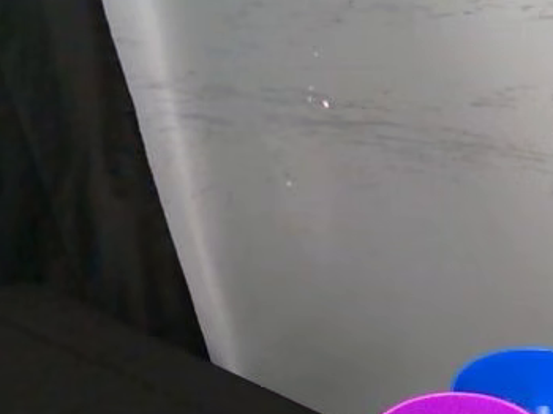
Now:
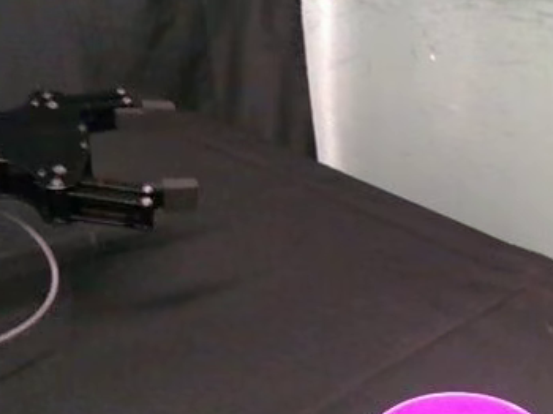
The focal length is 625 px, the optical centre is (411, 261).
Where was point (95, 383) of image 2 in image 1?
out of view
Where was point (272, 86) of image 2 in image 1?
[129, 230]
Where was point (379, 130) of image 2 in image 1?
[253, 256]
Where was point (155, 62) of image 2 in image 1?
out of view
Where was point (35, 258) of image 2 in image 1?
out of view
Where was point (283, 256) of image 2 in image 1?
out of view
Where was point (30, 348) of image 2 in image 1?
out of view
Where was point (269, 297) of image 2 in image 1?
out of view
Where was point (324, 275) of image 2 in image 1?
out of view
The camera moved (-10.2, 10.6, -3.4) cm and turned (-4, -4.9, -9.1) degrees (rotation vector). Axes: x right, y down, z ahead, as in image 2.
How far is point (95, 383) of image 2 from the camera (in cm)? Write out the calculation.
Match in image 1: out of view, so can't triangulate
Estimated depth ~ 33.5 cm
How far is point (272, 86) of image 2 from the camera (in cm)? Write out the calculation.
Match in image 1: (129, 230)
Lens distortion: small
With the camera's turn undone = (129, 230) rotated by (4, 4.9, 9.1) degrees = (200, 149)
Parallax in x = 200 - 272 = -72 px
Pixels from centre = 200 - 411 = -211 px
Depth = (focal length * move right - pixels from centre * move ahead) / parallax = (625 * (-10.2) - (-211) * (-3.4)) / (-72) = (-6375 - 717.4) / (-72) = -7092.4 / (-72) = 98.5 cm
